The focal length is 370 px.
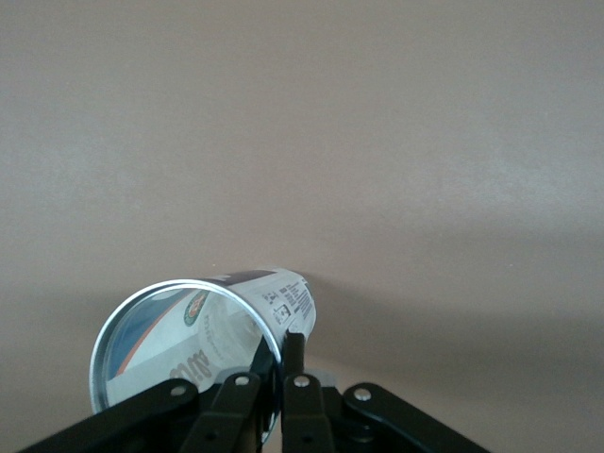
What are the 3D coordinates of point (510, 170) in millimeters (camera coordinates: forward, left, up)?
(341, -192, 56)

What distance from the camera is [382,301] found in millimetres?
342

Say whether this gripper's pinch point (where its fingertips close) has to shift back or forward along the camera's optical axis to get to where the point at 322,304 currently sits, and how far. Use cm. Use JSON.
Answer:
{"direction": "forward", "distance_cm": 17.9}

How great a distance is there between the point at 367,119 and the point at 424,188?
0.084 meters

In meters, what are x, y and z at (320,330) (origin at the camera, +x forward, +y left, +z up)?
(0.342, -0.014, -0.094)

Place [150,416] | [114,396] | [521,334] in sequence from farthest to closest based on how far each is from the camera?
1. [521,334]
2. [114,396]
3. [150,416]

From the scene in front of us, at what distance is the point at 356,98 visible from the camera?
34.7 cm

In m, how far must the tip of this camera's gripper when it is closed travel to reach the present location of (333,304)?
0.182

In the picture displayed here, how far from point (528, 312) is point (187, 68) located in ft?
1.306

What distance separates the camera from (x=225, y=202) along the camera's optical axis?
0.349 meters

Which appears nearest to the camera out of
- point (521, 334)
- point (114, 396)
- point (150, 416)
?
point (150, 416)

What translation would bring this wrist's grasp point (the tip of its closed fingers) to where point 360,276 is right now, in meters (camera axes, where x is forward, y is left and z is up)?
(0.179, -0.063, 0.020)

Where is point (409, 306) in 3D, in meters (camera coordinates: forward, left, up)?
(0.341, -0.097, -0.071)

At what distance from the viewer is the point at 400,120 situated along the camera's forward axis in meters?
0.345

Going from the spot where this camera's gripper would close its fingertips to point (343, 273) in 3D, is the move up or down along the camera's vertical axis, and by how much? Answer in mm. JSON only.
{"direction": "up", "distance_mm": 22}

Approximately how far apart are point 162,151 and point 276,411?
0.289m

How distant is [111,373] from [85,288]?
0.231 m

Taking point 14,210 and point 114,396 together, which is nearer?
point 114,396

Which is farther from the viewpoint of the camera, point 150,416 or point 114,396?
point 114,396

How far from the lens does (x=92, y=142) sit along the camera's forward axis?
35.5 centimetres

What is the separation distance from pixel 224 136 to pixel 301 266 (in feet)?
0.476

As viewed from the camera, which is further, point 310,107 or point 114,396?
point 310,107

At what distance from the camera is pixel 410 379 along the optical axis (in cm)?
33.9

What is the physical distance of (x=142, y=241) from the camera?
1.152ft

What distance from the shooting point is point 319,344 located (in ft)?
1.123

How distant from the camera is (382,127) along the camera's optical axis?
34.6 cm

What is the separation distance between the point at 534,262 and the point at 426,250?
0.332ft
